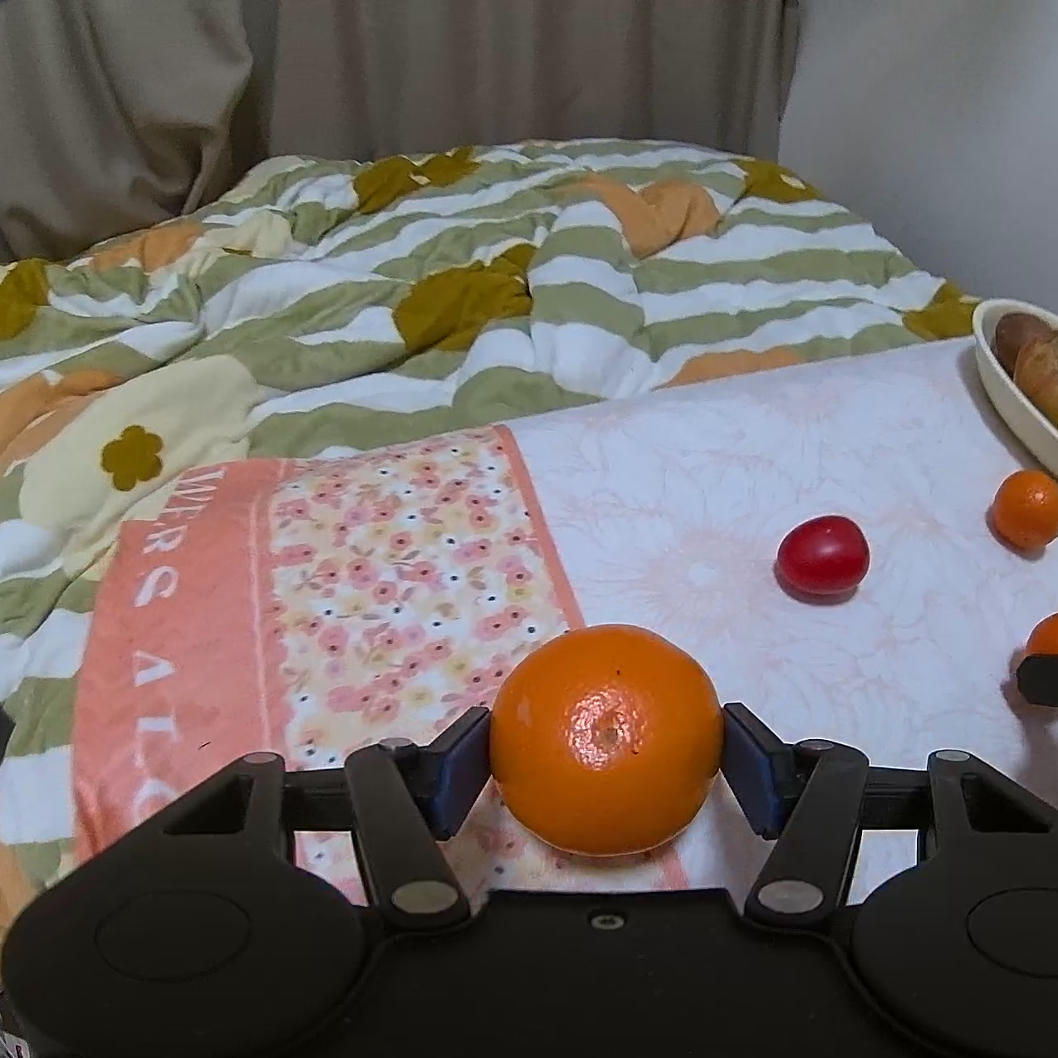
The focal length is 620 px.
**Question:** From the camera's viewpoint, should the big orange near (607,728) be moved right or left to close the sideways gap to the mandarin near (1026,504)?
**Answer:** Right.

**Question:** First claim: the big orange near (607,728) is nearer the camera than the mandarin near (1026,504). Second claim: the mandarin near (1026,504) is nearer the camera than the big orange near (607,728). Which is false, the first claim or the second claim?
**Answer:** The second claim.

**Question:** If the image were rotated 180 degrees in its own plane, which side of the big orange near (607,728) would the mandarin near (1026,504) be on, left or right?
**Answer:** Left.

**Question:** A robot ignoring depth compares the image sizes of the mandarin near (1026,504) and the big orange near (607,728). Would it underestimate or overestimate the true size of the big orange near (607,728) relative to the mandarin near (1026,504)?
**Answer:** Overestimate.

